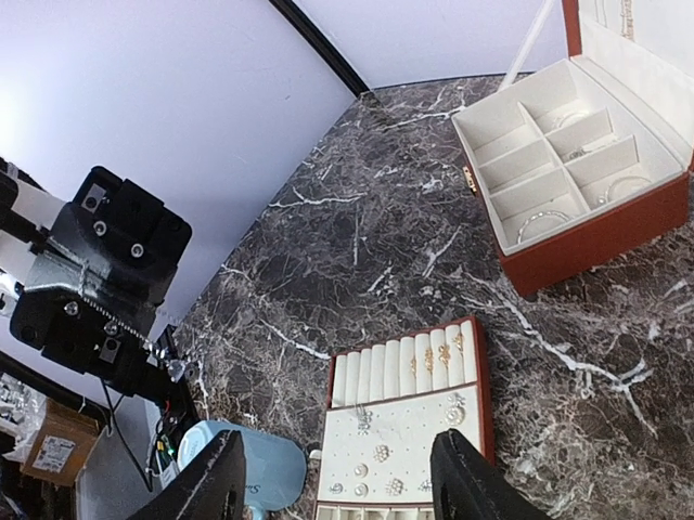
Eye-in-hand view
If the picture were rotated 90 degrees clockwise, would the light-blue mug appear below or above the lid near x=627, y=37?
Above

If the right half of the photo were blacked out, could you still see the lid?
No

